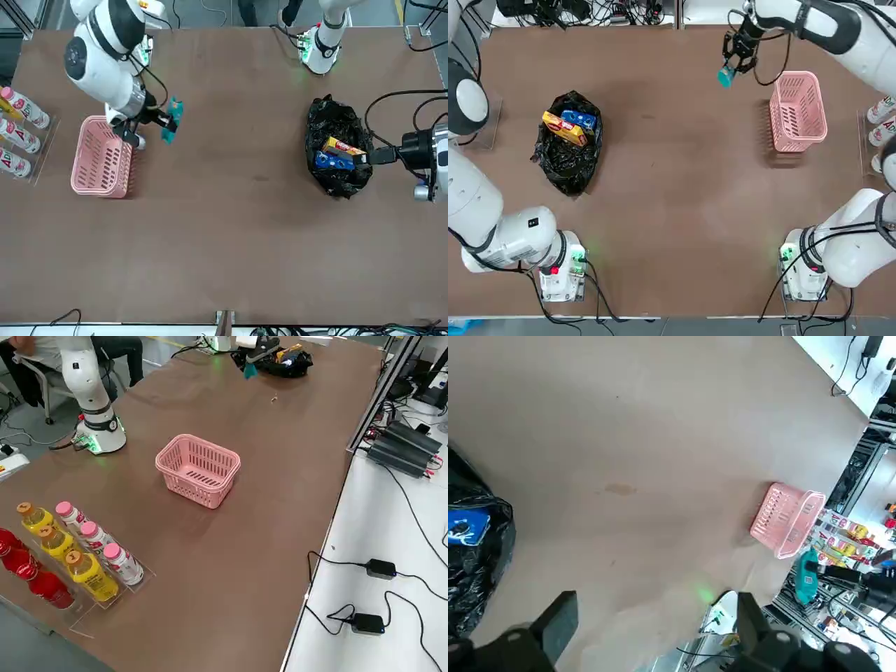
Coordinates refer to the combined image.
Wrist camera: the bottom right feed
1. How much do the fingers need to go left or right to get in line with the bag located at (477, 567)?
About 32.8 centimeters to the left.
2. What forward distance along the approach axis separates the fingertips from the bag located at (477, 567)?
28.4 centimeters ahead.
